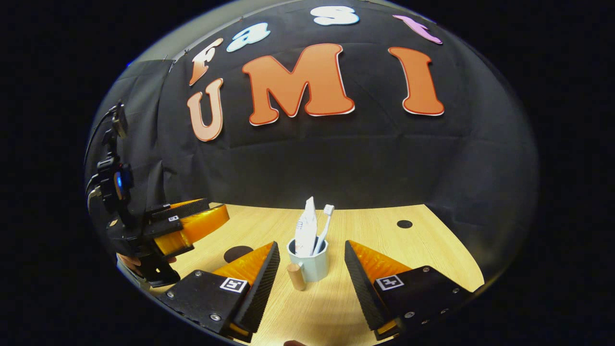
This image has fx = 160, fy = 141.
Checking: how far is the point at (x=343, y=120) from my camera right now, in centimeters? 43.0
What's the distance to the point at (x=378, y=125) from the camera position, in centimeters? 40.8
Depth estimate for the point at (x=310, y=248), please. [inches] 10.3
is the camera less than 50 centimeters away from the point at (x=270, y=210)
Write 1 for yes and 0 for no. 0
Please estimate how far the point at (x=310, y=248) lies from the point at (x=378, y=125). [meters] 0.415
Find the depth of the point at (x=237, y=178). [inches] 25.4
